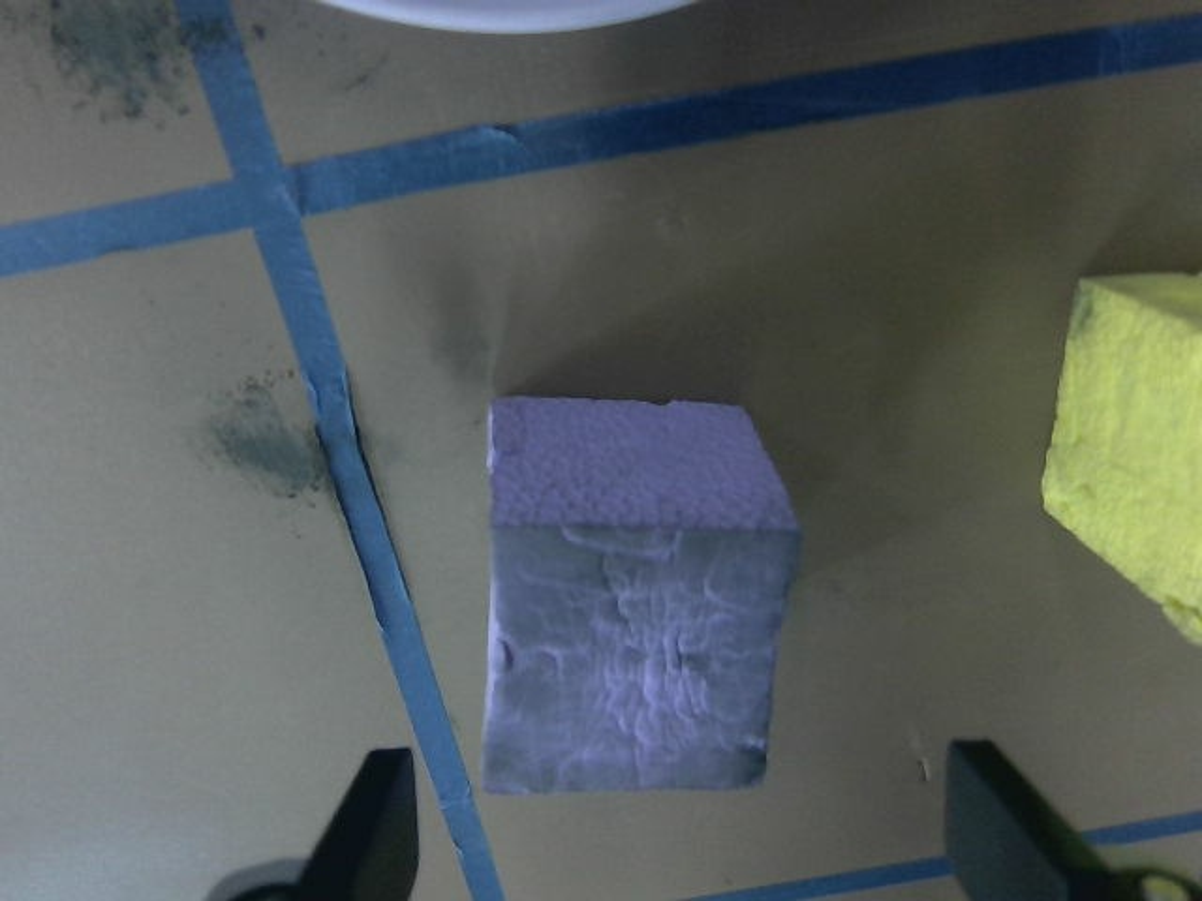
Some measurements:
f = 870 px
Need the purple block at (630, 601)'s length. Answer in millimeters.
approx. 82 mm
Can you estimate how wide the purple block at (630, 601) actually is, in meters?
approx. 0.053 m
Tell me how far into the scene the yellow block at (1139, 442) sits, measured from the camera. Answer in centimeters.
approx. 18.2 cm
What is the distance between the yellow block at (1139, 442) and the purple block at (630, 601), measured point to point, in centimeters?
approx. 11.4 cm
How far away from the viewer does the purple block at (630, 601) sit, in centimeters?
approx. 15.7 cm
